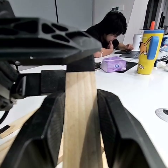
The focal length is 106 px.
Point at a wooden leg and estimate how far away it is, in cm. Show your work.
Pixel: (81, 119)
Endpoints: (64, 112), (98, 112)
Size in the image = 98 - 64 = 34 px
Actual size ~ 2.7 cm
Depth = focal length * actual size / size in the image = 106 * 2.7 / 34 = 8.4 cm
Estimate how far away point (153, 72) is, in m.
0.579
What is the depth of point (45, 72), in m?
0.127
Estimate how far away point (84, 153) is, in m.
0.077
